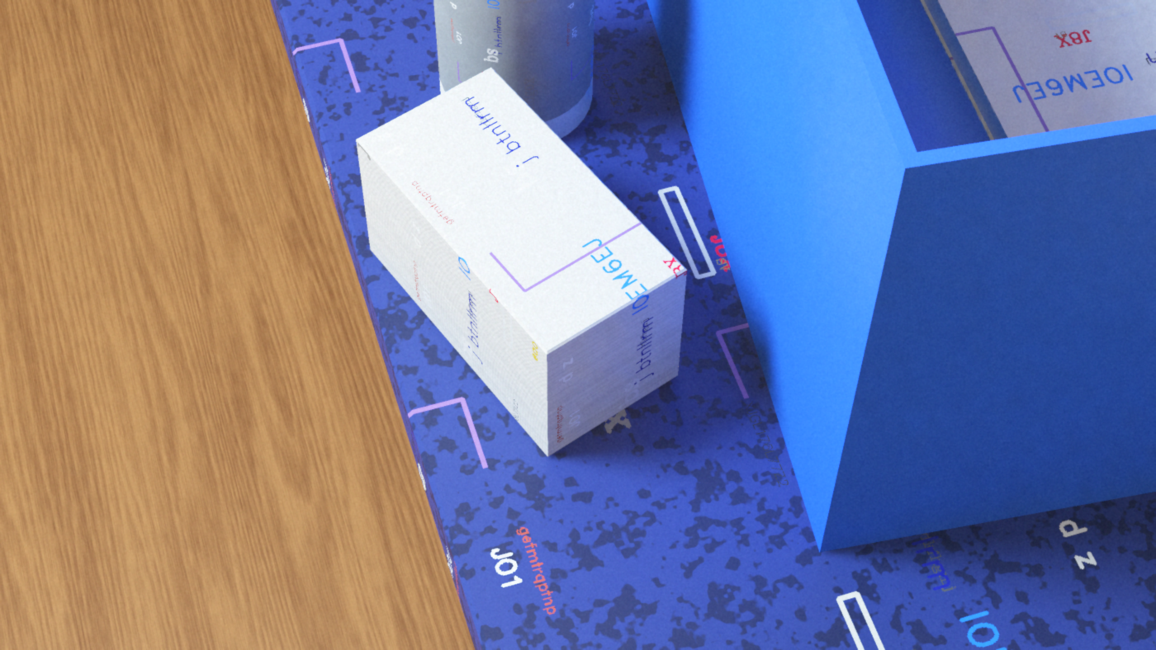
Question: How long is the box at its longest point?
a) 0.084 m
b) 0.142 m
Answer: b) 0.142 m

Question: What's the distance to the box from the camera position?
a) 0.712 m
b) 0.166 m
c) 0.080 m
d) 0.343 m
Answer: a) 0.712 m

